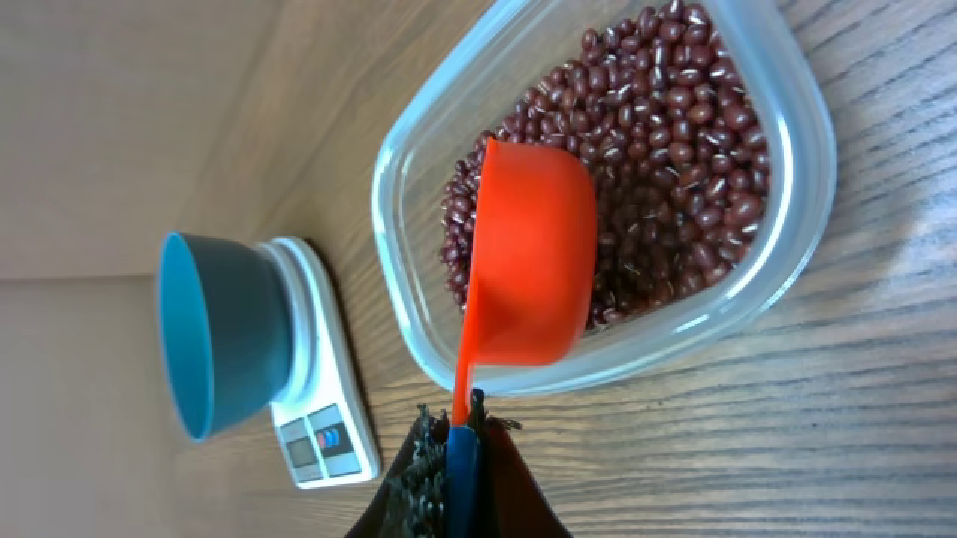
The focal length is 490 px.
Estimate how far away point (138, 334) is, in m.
1.03
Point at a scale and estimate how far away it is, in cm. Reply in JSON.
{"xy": [320, 423], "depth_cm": 39.7}
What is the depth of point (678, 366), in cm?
19.5
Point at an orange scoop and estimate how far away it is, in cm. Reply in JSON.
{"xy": [533, 239], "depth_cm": 10.8}
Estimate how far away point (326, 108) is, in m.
0.40
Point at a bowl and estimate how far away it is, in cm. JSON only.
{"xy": [524, 38], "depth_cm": 15.8}
